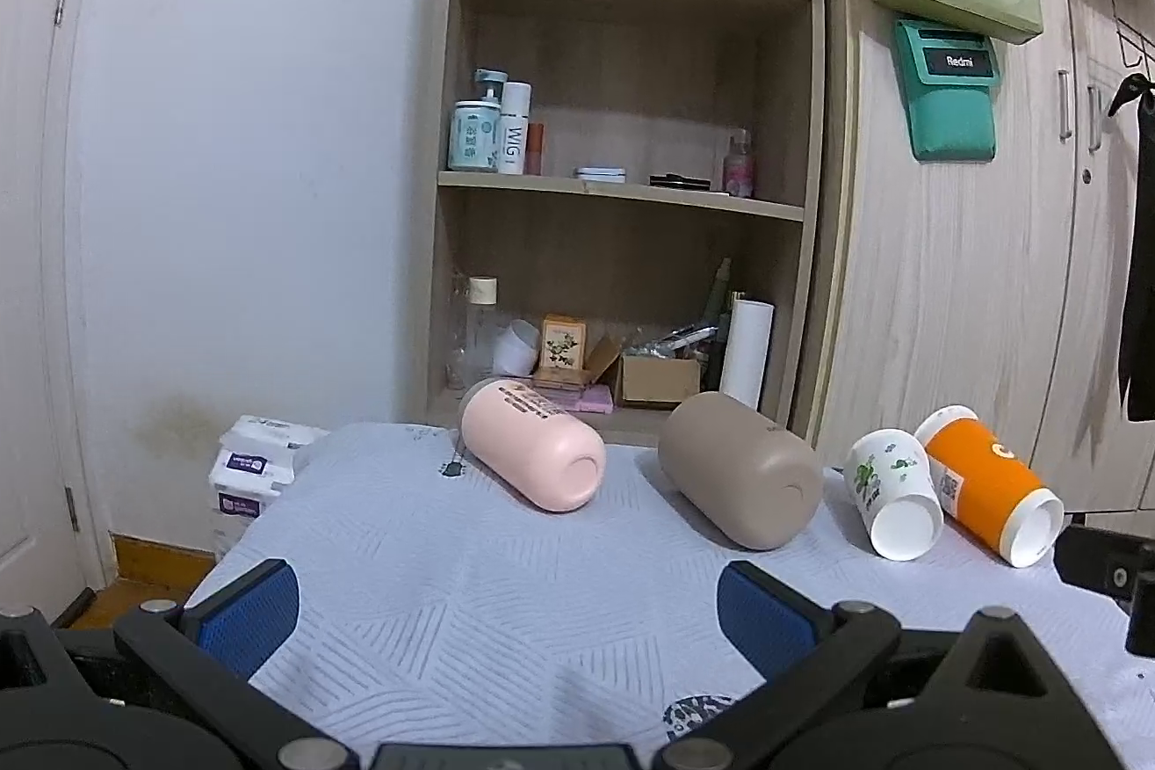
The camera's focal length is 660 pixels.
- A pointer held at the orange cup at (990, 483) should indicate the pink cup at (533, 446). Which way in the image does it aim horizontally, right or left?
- left
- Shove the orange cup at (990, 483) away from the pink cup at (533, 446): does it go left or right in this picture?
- right
